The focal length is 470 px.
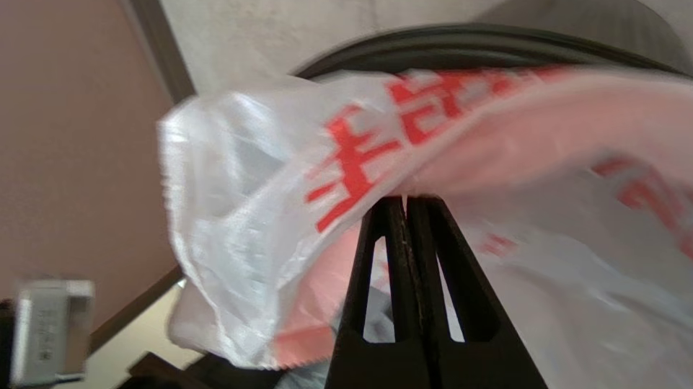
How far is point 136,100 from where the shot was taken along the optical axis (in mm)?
591

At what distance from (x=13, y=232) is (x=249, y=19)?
0.339 metres

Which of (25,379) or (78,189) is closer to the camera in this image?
(25,379)

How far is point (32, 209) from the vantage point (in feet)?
1.670

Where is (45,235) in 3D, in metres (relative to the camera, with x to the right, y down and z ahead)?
(-0.332, 0.045, 0.522)

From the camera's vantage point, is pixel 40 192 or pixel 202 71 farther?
pixel 202 71

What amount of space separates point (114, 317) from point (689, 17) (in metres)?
0.672

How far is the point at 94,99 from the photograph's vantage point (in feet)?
1.805

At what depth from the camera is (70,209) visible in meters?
0.541

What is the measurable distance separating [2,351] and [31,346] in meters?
0.014

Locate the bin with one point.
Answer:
(482, 36)

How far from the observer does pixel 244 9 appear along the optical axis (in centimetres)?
52.9

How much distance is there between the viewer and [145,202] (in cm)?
62.1

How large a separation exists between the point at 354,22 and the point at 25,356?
0.380 metres

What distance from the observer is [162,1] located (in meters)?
0.593

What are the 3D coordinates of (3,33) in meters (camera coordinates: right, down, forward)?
(-0.335, -0.157, 0.472)

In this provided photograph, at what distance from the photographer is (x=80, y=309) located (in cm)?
20.6
